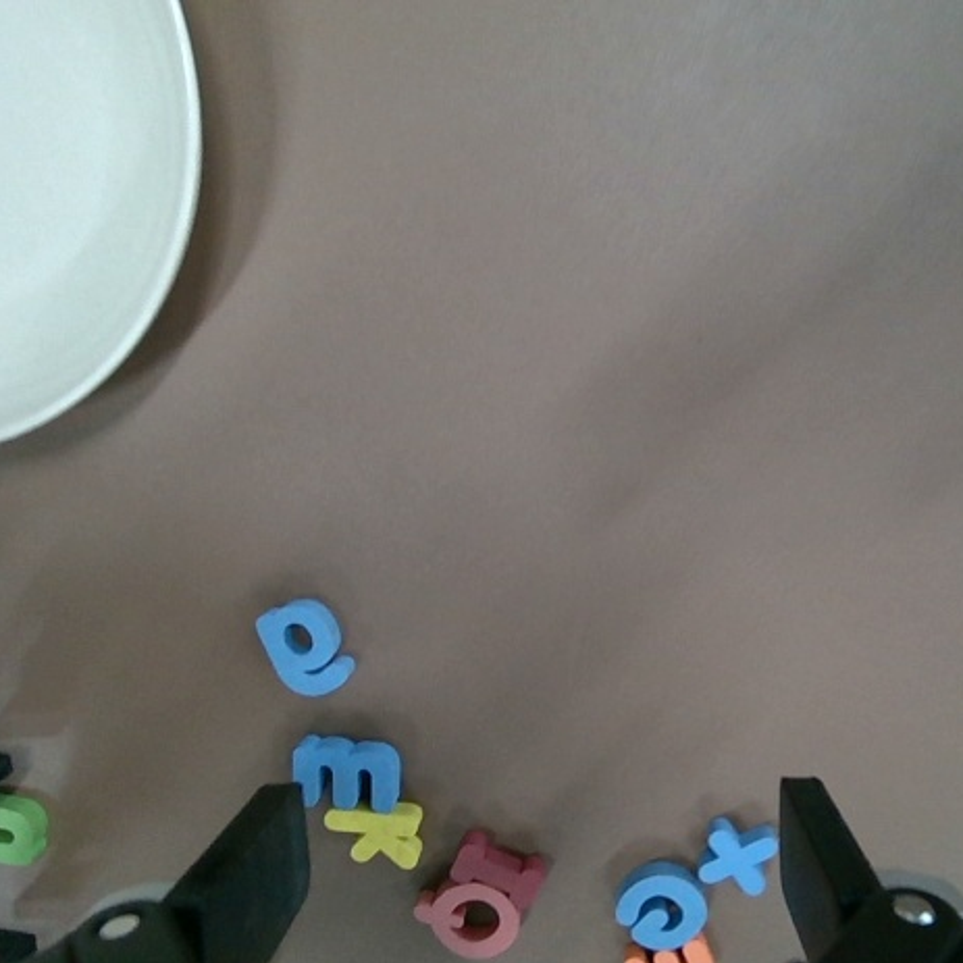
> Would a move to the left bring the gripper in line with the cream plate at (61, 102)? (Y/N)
Y.
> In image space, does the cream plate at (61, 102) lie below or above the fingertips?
Above.
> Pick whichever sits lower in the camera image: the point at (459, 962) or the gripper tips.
The point at (459, 962).
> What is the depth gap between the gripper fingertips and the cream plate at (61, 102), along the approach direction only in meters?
0.092 m.
